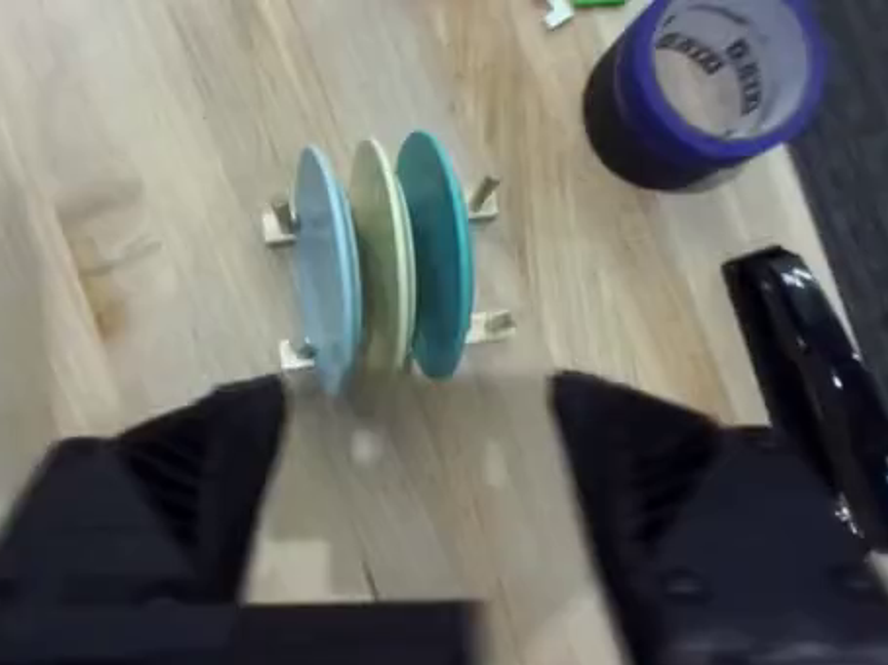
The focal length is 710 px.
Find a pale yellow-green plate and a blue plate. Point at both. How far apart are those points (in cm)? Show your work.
Pale yellow-green plate: pixel (377, 203), depth ≈ 29.8 cm
Blue plate: pixel (426, 174), depth ≈ 29.9 cm
Offset in the image plane ≈ 2.4 cm
Depth offset = 29.9 − 29.8 = 0.1 cm
Straight-line distance = √(offset in the image plane² + depth offset²) = √(2.4² + 0.1²) = 2.4 cm
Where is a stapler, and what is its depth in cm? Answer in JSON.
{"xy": [816, 381], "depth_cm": 38.2}
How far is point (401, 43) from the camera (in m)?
0.40
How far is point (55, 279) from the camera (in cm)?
37.7
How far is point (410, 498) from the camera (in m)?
0.39
